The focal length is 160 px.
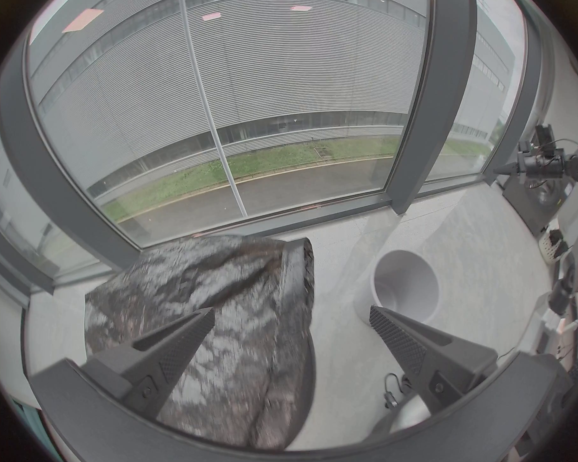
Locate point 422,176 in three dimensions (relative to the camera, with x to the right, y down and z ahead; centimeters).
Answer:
(59.1, -24.0, 58.7)

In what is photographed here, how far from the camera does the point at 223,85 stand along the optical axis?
0.343 metres

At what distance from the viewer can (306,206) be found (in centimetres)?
79.0

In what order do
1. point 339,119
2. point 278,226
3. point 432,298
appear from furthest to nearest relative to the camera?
point 278,226 → point 339,119 → point 432,298

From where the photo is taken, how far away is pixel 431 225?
29.26 inches

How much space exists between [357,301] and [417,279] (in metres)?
0.218

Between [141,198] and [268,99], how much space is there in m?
0.590

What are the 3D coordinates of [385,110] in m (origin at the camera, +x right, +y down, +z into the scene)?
(0.374, -0.467, 0.487)

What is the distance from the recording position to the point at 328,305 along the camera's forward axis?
577 mm

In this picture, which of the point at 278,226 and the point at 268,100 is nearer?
the point at 268,100

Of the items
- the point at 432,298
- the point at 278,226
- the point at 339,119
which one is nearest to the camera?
the point at 432,298

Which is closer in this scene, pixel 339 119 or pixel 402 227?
pixel 339 119

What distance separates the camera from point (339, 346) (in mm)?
490

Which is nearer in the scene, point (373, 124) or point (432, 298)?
point (432, 298)

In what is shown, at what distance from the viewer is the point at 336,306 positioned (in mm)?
573

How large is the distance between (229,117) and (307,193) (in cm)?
44.9

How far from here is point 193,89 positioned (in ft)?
1.072

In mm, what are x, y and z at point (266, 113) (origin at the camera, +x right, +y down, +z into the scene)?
(-70, -363, 440)

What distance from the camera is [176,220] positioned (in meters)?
0.649

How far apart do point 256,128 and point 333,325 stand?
722mm

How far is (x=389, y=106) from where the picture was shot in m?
0.477

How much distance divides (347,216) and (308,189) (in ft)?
0.826

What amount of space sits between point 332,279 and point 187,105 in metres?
0.776
